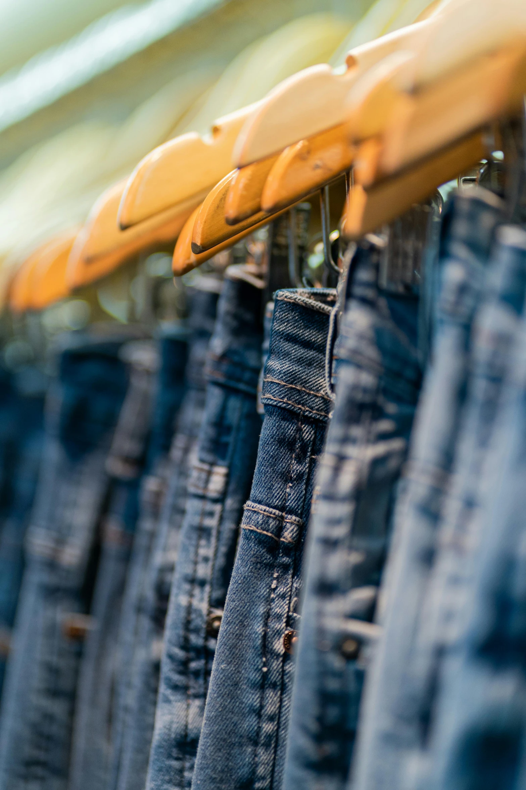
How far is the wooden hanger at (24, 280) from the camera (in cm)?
85.0
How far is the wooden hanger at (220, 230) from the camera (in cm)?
68.9
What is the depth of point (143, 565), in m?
0.792
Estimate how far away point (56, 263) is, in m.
0.820
